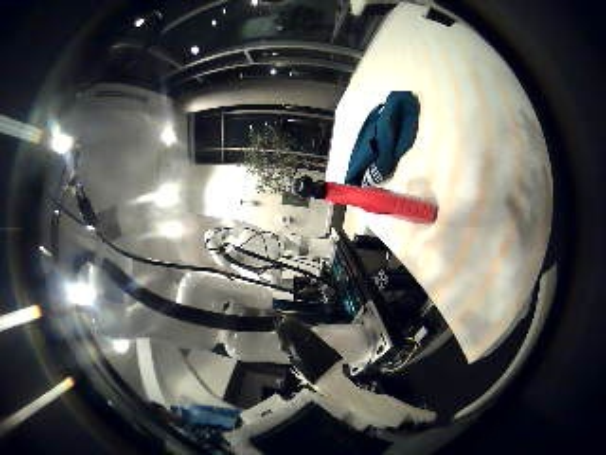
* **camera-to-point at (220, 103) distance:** 7.0 feet
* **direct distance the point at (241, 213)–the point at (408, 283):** 12.5 feet
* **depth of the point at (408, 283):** 1.1 feet
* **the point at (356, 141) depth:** 1.5 feet
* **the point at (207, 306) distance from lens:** 0.8 feet
